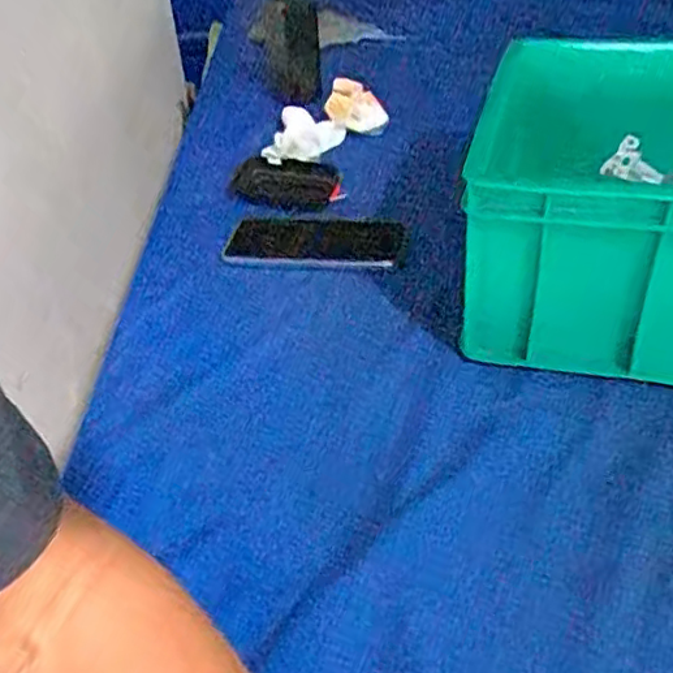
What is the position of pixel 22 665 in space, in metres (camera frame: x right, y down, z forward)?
(-0.133, 0.140, 0.306)

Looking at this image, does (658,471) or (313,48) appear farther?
(313,48)

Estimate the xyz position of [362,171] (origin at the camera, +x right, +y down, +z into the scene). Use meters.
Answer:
(0.027, -0.174, 0.776)

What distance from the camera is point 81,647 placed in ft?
0.972

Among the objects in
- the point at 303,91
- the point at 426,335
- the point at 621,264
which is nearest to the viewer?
the point at 621,264

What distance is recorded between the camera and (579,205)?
1.448 feet

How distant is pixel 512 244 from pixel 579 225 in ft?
0.170

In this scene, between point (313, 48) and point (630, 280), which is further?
point (313, 48)

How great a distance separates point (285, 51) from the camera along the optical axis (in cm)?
96.9

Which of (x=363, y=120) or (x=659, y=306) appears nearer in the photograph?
(x=659, y=306)

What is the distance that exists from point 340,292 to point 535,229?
20.0 cm

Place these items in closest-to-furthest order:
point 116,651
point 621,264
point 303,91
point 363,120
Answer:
point 116,651 → point 621,264 → point 363,120 → point 303,91

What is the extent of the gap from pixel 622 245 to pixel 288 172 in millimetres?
417

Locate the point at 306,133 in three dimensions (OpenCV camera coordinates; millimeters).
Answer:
(-35, -236, 858)

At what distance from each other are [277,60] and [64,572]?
823mm

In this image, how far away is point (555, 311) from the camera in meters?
0.527

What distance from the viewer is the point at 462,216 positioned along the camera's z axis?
49.8 cm

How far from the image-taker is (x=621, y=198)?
42.9cm

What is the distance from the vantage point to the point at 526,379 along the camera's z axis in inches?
20.91

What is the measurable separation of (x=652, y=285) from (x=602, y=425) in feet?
0.332

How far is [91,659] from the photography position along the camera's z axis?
0.294m

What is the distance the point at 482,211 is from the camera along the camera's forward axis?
47.7cm

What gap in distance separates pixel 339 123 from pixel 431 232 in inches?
17.13
